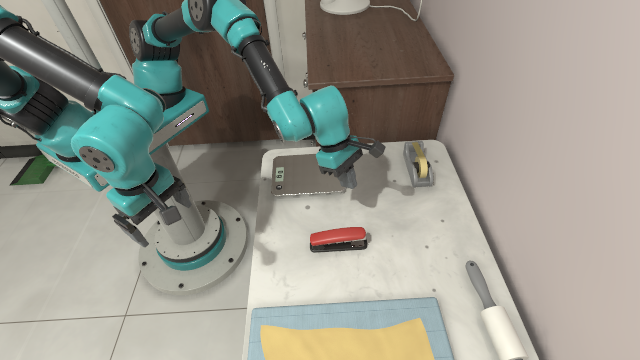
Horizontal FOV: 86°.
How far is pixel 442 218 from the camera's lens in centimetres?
94.5

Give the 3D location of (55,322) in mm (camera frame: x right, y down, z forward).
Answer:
(-1189, 641, 1547)

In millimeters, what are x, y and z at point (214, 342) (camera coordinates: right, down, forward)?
(-447, 689, 1459)

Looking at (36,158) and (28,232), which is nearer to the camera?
(28,232)

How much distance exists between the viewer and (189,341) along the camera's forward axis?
57.73 inches

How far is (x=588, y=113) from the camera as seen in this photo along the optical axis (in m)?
0.550

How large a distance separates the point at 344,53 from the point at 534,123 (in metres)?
0.675

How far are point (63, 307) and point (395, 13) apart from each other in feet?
6.439

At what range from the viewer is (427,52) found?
1154mm

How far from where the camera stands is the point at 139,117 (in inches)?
20.32

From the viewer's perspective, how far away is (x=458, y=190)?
3.317ft

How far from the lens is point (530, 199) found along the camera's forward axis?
716mm

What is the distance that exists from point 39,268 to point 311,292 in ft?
5.530

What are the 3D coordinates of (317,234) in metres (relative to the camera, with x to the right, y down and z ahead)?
(-0.006, 0.138, 0.872)

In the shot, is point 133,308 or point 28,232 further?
point 28,232

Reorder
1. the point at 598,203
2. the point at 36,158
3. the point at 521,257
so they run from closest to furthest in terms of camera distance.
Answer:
the point at 598,203
the point at 521,257
the point at 36,158

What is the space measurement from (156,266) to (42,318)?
52.3 centimetres

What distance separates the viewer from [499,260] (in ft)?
2.819

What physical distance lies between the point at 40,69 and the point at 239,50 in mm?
354

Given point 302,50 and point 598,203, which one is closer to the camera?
point 598,203

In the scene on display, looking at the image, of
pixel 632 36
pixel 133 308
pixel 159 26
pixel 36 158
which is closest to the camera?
pixel 632 36

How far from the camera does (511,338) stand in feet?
2.229

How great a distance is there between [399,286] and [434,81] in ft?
2.074
